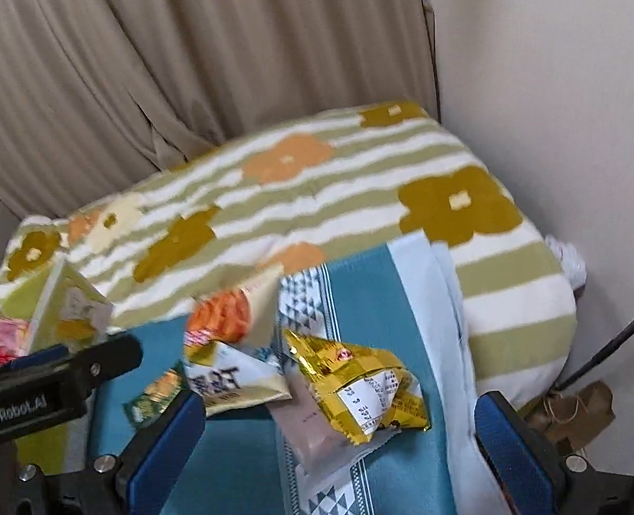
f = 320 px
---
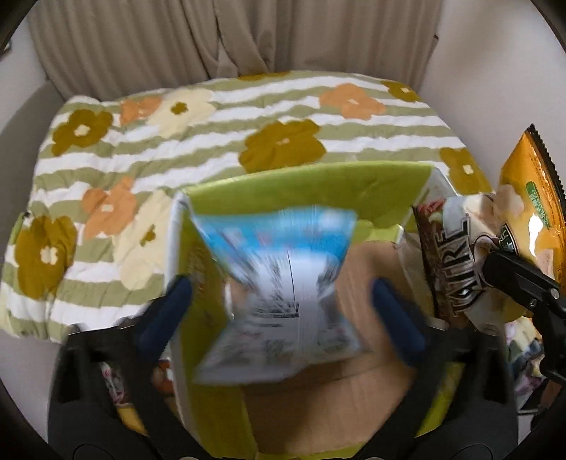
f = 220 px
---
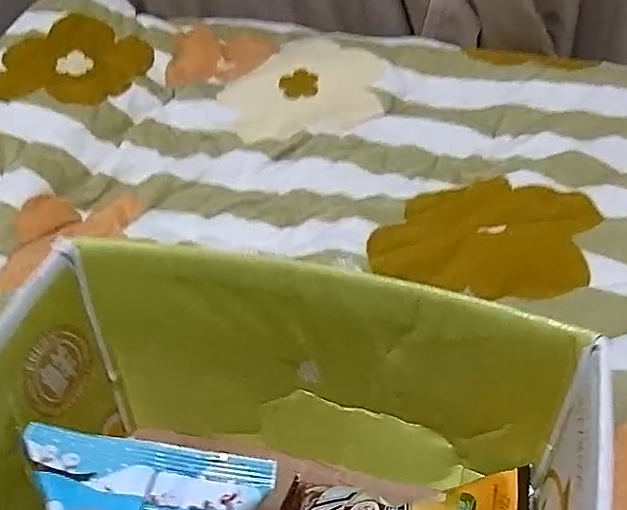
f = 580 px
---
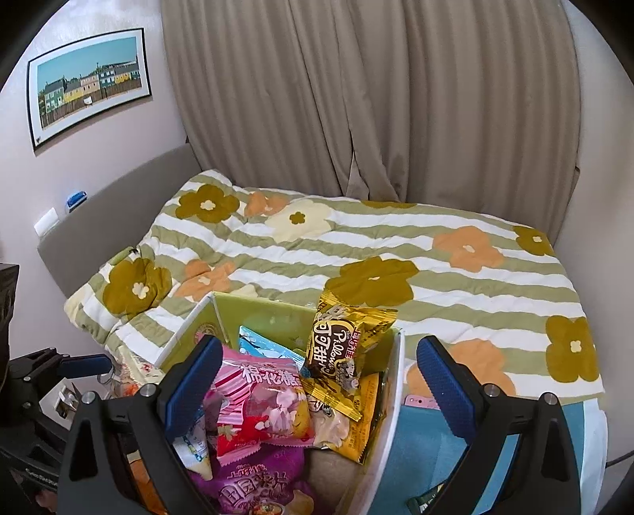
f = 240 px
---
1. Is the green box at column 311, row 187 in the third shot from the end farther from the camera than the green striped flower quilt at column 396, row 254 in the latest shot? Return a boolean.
False
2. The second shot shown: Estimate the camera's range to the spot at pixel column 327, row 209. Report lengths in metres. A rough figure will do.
0.21 m
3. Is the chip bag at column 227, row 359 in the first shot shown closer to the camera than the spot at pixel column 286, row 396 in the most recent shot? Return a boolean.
False
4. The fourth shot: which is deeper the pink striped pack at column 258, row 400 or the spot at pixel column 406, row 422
The spot at pixel column 406, row 422
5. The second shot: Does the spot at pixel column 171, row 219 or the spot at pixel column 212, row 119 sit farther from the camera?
The spot at pixel column 212, row 119
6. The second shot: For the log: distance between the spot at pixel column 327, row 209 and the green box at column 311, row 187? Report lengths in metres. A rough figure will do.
0.04 m
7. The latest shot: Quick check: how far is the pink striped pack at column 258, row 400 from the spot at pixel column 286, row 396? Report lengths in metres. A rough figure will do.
0.03 m
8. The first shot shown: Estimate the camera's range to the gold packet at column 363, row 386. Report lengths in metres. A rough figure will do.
0.17 m
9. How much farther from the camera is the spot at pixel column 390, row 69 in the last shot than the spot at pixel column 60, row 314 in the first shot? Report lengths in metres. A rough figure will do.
0.43 m
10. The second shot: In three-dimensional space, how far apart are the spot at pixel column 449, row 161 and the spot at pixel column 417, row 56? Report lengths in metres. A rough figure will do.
0.76 m
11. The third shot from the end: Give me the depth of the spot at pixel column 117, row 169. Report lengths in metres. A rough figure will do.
0.56 m
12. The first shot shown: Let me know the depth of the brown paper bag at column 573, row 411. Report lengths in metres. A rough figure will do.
0.45 m
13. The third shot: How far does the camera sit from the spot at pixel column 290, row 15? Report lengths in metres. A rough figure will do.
1.29 m
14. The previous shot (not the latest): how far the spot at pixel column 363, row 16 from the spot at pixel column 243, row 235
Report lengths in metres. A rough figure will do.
0.71 m
